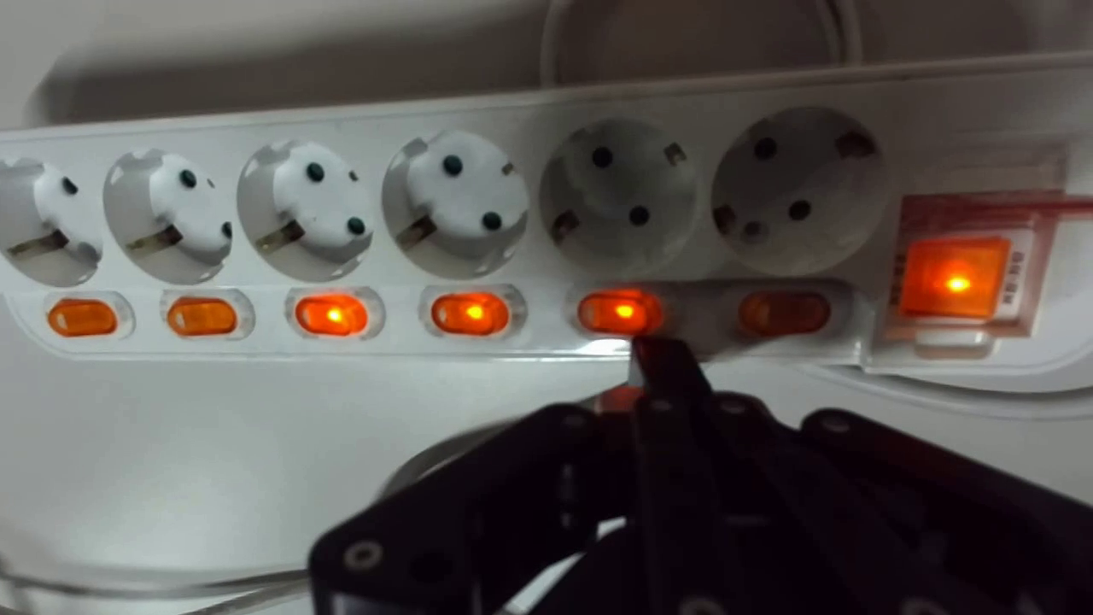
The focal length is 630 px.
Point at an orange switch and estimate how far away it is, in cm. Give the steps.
Position in the image: (954, 274)
Edge pixels: (953, 317), (956, 237)
Size in the image = sqrt((956 - 953)^2 + (317 - 237)^2) = 80 px
Actual size ≈ 2.0 cm
Depth = focal length * actual size / size in the image = 630 * 2.0 / 80 = 15.8 cm
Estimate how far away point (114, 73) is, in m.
0.202
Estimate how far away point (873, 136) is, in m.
0.140
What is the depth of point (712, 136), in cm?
14.4
